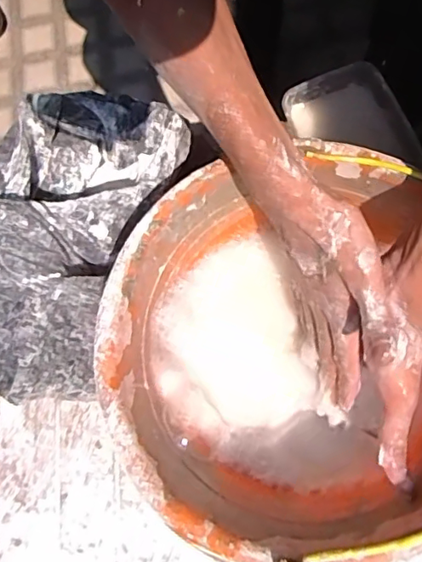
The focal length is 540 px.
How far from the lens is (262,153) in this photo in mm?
321

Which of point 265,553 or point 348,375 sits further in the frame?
point 348,375

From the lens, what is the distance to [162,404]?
0.43 meters

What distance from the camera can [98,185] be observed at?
556 mm

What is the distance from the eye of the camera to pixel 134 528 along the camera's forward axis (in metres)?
0.55

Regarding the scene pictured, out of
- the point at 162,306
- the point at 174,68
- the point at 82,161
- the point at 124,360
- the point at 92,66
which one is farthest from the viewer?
the point at 92,66

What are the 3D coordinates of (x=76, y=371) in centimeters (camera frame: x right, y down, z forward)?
(-10.4, 6.7, 46.0)

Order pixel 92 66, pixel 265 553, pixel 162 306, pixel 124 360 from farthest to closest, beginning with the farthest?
1. pixel 92 66
2. pixel 162 306
3. pixel 124 360
4. pixel 265 553

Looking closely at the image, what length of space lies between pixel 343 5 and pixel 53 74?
669 mm

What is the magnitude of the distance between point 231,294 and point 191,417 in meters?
0.10

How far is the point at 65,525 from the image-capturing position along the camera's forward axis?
0.56m

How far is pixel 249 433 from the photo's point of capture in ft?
1.51

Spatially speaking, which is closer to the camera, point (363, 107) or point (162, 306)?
point (162, 306)

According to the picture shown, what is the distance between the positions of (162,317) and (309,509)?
0.17 m

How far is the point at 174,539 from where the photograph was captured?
0.54 metres

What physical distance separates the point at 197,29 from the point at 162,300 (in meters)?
0.22

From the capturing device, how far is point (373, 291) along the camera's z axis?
0.34 metres

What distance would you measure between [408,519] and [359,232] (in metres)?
0.17

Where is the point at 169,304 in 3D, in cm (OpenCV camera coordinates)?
(-3.2, 1.6, 44.9)

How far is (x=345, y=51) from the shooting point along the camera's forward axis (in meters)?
1.08

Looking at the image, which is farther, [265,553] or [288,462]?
[288,462]

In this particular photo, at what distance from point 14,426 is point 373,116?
0.49 metres

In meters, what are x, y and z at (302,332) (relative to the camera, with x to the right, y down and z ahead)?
(0.077, 0.040, 0.458)
